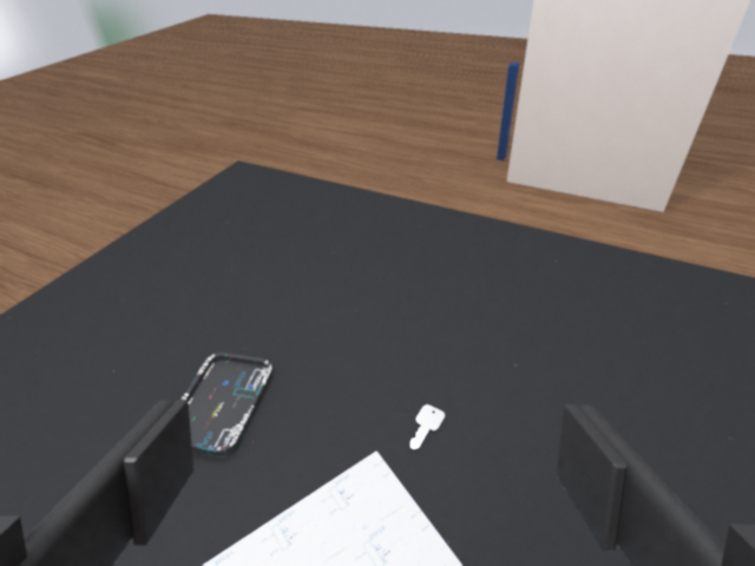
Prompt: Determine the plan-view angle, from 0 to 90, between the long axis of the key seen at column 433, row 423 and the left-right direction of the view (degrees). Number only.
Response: 59

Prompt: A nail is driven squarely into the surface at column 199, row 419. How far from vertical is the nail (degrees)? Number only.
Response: 0

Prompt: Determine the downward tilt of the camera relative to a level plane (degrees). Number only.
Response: 41

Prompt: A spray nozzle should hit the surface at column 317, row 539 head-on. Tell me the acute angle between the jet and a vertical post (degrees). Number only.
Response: 0

